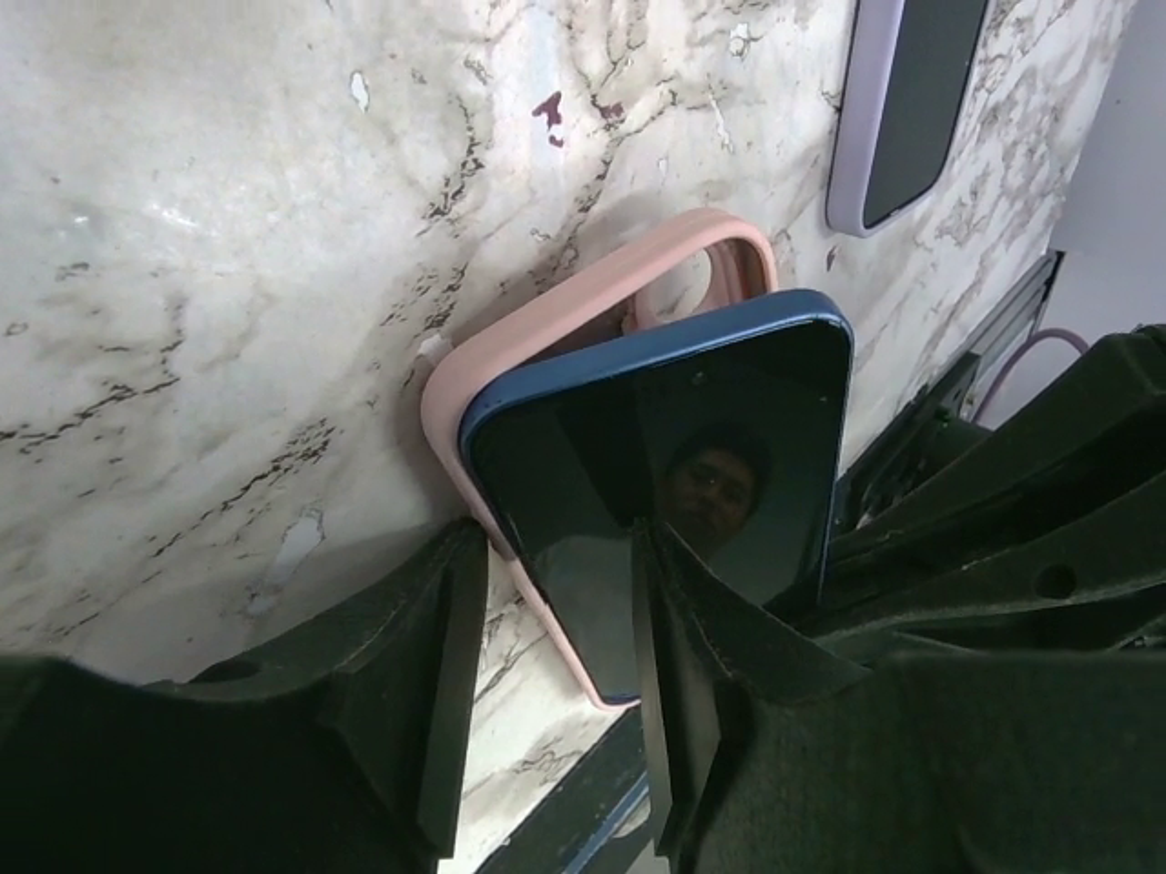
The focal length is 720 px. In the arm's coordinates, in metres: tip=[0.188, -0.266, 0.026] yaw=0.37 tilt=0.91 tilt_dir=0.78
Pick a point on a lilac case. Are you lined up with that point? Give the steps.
Lilac case: at (864, 110)
Going straight down, the gripper lands at: (556, 536)
Error right in the image ≈ 0.138 m
Error up in the image ≈ 0.069 m
Image right, in the arm's axes = (cos(yaw), sin(yaw)) = (cos(0.37), sin(0.37)) = (0.932, 0.362)
Image up, in the arm's axes = (-sin(yaw), cos(yaw)) = (-0.362, 0.932)
Move = error right * image right + error up * image up = 0.138 * (0.932, 0.362) + 0.069 * (-0.362, 0.932) = (0.104, 0.114) m
Target = tip + move = (0.188, -0.266) + (0.104, 0.114) = (0.292, -0.152) m
Distance to move = sqrt(0.104^2 + 0.114^2) = 0.154 m
Lined up (within 0.02 m)? 0.154 >= 0.02, so no
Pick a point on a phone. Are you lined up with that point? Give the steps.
Phone: at (711, 439)
Going straight down, the gripper lands at: (556, 536)
Error right in the image ≈ 0.021 m
Error up in the image ≈ 0.023 m
Image right, in the arm's axes = (cos(yaw), sin(yaw)) = (cos(0.37), sin(0.37)) = (0.932, 0.362)
Image up, in the arm's axes = (-sin(yaw), cos(yaw)) = (-0.362, 0.932)
Move = error right * image right + error up * image up = 0.021 * (0.932, 0.362) + 0.023 * (-0.362, 0.932) = (0.011, 0.029) m
Target = tip + move = (0.188, -0.266) + (0.011, 0.029) = (0.199, -0.237) m
Distance to move = sqrt(0.011^2 + 0.029^2) = 0.031 m
Lined up (within 0.02 m)? 0.031 >= 0.02, so no
